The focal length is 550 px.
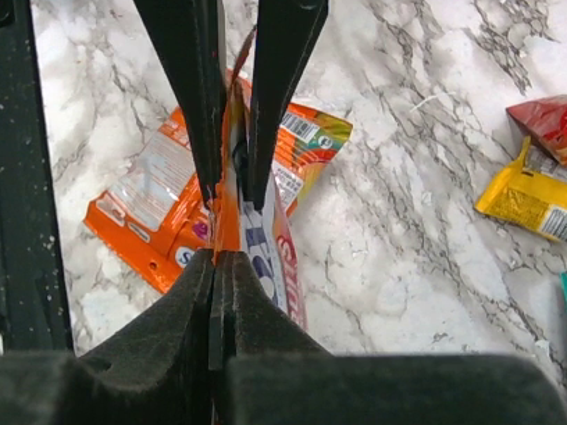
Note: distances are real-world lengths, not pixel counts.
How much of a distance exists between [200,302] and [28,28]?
1.541ft

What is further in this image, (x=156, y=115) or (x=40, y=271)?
(x=156, y=115)

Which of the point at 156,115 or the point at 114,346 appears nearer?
the point at 114,346

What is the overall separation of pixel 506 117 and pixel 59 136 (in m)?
0.356

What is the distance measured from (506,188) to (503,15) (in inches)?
6.29

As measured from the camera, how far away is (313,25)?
0.452ft

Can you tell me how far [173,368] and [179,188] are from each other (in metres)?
0.315

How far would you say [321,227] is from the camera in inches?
15.92

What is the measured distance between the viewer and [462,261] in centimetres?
39.2

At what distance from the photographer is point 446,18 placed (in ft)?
1.500

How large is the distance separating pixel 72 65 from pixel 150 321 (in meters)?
0.427

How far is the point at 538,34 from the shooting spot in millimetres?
448

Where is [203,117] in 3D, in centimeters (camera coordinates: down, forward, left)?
(-2.7, 15.6, 2.3)

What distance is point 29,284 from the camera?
1.312 feet

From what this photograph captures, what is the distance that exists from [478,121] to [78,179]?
315mm

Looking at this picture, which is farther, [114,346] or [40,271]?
[40,271]

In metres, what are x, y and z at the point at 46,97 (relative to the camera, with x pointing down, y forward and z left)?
(-0.098, 0.451, 0.203)

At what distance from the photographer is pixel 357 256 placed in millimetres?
396

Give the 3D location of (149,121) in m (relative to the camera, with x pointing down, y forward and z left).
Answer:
(-0.074, 0.440, 0.110)

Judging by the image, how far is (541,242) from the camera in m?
0.394

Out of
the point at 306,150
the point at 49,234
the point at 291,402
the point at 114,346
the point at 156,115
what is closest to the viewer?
the point at 291,402

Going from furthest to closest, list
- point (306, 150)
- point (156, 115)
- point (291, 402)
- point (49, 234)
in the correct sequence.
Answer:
point (156, 115)
point (49, 234)
point (306, 150)
point (291, 402)

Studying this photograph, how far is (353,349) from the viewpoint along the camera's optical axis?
376mm
